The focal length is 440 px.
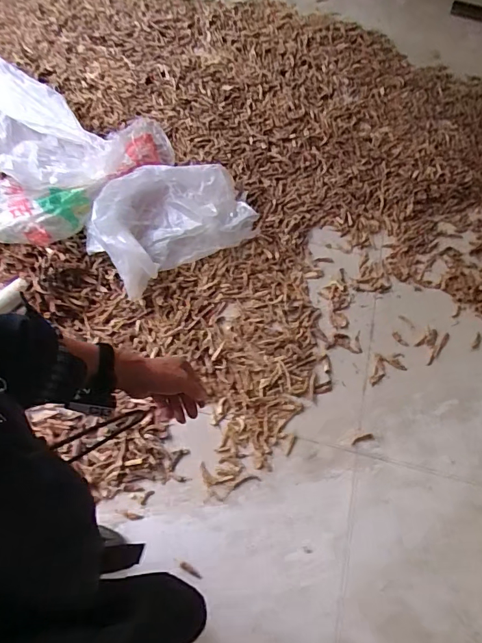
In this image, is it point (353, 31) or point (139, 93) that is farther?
point (353, 31)

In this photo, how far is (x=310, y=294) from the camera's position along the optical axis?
160.3 centimetres

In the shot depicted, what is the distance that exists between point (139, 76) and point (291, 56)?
75.3 cm

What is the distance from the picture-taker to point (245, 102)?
1984 millimetres

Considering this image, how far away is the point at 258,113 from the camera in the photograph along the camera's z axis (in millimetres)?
1918

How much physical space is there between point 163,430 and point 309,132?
1.377m

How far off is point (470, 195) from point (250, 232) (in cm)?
99.6

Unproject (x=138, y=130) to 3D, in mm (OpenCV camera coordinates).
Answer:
(-404, -752, 1732)

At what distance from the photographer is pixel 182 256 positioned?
4.933 ft

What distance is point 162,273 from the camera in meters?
1.546

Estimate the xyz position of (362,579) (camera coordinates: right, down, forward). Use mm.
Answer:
(344, 731, 1246)

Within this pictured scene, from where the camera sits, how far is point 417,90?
6.972ft

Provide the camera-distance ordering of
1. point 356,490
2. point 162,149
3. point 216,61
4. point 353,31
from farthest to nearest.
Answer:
point 353,31, point 216,61, point 162,149, point 356,490

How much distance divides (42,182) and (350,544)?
152.2cm

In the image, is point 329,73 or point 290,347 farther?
point 329,73

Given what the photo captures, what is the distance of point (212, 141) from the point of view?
5.949 feet

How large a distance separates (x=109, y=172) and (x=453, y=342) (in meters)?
1.357

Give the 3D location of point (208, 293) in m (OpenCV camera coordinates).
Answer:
(-0.116, -0.097, 1.548)

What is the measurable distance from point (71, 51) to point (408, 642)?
246.7cm

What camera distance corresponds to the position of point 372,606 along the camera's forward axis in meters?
1.210

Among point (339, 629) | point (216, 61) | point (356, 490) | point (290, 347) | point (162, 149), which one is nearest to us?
point (339, 629)

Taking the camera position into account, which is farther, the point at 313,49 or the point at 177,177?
the point at 313,49

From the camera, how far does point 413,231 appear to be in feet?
5.759
